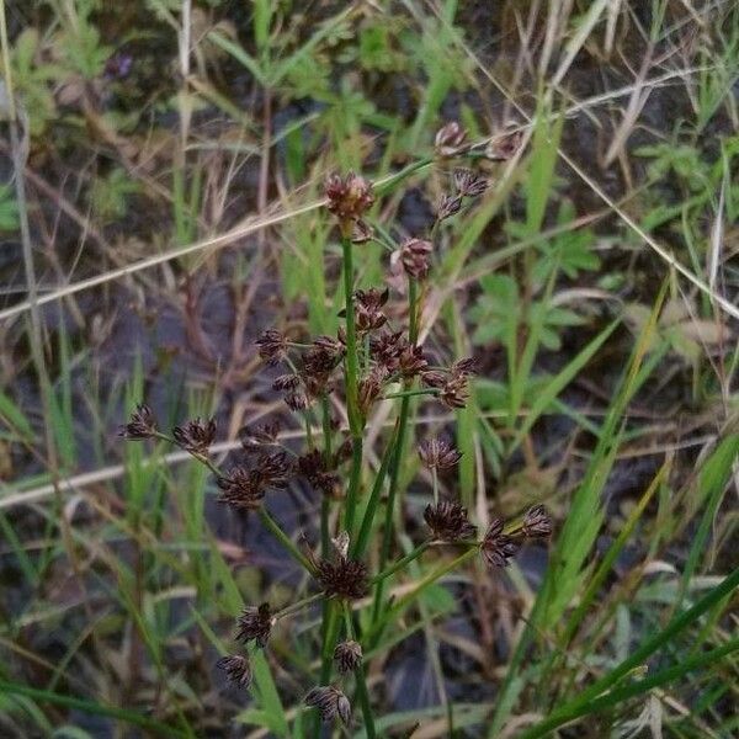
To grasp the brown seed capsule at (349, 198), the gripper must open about 1.1 cm.
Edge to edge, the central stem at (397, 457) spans 0.2 cm.
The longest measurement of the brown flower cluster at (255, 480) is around 1.7 cm.
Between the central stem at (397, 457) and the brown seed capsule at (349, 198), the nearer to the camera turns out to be the brown seed capsule.
